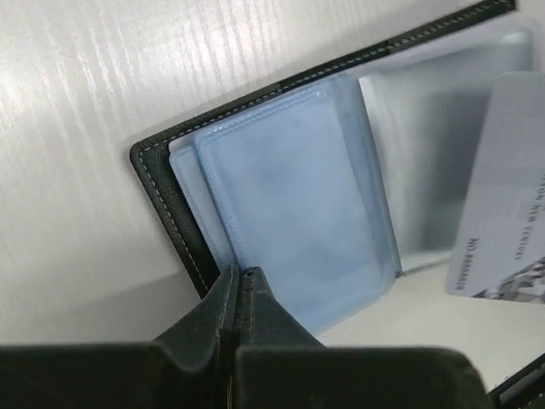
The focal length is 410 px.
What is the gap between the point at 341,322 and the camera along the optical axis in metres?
0.187

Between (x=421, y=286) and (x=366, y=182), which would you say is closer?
(x=366, y=182)

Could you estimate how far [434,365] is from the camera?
0.032m

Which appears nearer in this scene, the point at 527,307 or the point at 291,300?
the point at 291,300

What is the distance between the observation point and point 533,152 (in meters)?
0.127

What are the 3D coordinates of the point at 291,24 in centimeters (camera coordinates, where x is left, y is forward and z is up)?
(-0.7, 15.5, 6.8)

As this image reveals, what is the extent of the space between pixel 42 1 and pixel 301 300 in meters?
0.131

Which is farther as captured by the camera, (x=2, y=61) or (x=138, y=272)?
(x=138, y=272)

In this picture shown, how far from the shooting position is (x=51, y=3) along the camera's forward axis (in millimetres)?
121

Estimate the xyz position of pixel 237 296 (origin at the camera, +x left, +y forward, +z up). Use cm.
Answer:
(1.0, 11.3, -2.6)

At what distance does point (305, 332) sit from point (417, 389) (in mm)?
54

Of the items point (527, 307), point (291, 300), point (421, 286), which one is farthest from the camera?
point (527, 307)

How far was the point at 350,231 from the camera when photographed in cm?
15.9

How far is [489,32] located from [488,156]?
53 mm

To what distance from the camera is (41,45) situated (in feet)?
0.399

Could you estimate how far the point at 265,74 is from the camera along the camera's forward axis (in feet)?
0.503

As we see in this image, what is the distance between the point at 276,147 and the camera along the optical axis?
0.143 meters

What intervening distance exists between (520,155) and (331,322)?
92 millimetres

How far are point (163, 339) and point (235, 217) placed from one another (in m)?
0.069

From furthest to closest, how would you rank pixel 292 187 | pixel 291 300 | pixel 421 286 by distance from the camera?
1. pixel 421 286
2. pixel 292 187
3. pixel 291 300

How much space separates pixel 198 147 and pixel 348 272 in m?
0.078

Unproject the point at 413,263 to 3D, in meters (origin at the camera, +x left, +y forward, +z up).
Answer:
(-0.062, 0.179, -0.026)

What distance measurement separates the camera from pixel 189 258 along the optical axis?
0.146 metres
